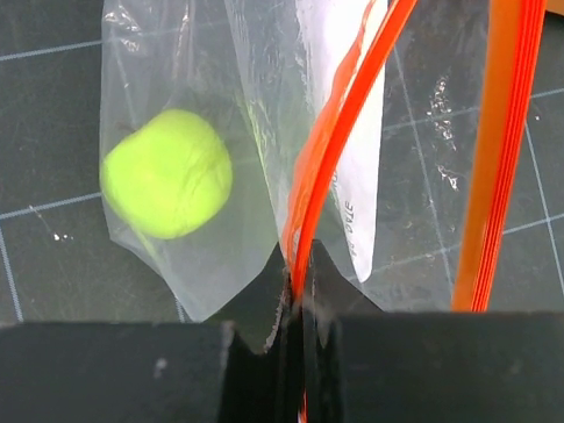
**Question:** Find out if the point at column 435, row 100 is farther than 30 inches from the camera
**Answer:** No

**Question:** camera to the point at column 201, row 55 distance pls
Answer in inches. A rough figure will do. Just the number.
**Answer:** 13

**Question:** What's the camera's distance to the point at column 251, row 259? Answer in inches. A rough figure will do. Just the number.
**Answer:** 13

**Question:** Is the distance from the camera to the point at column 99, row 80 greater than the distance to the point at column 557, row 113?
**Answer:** No

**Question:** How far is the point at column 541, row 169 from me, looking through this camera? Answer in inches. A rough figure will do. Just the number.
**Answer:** 15

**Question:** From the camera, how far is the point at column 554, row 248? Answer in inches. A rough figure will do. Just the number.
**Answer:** 15

